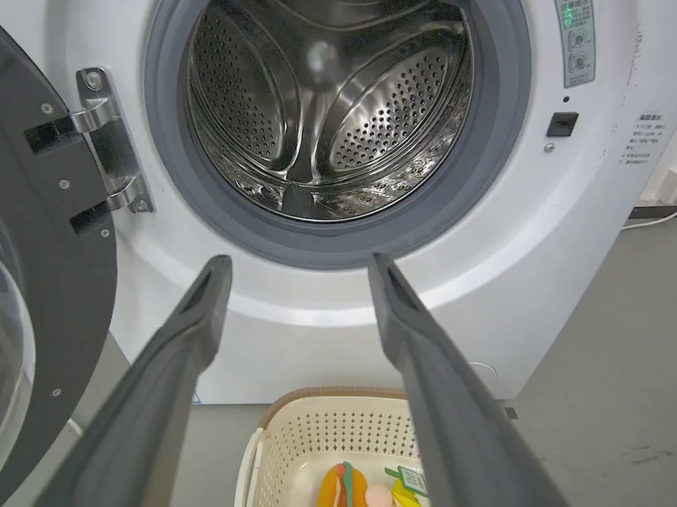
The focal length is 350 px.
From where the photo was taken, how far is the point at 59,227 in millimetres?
269

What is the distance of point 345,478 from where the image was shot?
442 mm

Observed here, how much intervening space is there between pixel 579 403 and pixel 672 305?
1.320ft

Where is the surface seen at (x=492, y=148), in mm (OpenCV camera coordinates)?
(147, -101, 344)

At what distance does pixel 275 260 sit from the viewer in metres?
0.41

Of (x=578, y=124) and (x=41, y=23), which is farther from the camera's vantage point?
(x=578, y=124)

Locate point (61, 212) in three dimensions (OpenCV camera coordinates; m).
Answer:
(-0.231, -0.035, 0.267)

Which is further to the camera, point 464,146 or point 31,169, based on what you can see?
point 464,146

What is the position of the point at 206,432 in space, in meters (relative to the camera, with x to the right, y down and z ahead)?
(-0.228, 0.311, 0.565)

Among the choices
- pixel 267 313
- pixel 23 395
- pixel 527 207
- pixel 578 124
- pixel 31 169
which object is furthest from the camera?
pixel 267 313

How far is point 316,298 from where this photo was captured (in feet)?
1.48

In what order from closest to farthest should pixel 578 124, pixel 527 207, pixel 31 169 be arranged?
pixel 31 169
pixel 578 124
pixel 527 207

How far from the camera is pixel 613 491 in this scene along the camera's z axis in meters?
0.52

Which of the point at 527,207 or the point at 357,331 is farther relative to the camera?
the point at 357,331

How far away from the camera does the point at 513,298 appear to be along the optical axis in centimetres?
44.2

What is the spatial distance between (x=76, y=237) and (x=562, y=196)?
1.546 feet

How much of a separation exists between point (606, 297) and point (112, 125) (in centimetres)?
100.4

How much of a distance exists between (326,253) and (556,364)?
567 mm

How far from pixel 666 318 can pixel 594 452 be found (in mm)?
417

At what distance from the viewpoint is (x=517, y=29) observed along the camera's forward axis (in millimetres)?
285

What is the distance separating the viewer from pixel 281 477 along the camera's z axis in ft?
1.58

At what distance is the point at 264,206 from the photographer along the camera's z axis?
0.47 m

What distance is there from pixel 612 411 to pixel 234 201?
73.5 centimetres
